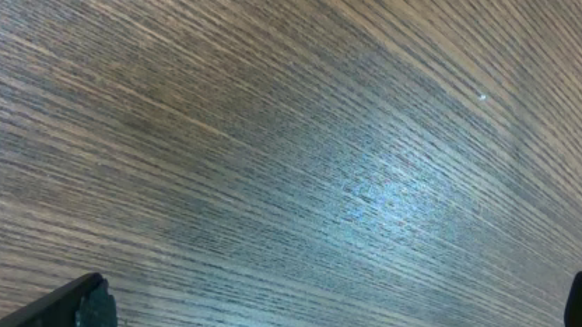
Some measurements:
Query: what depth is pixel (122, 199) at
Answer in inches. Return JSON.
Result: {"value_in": 4.7}
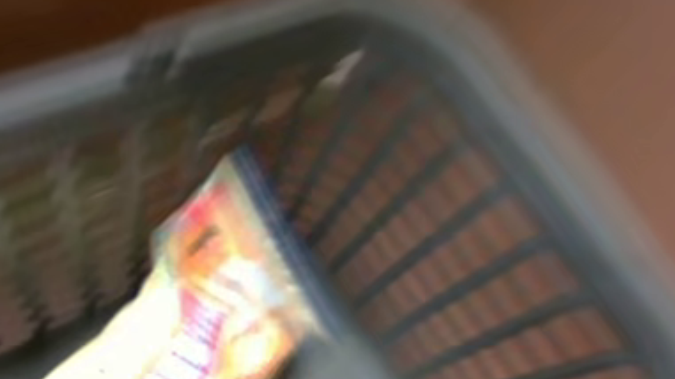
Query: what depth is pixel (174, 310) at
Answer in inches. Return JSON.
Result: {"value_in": 15.3}
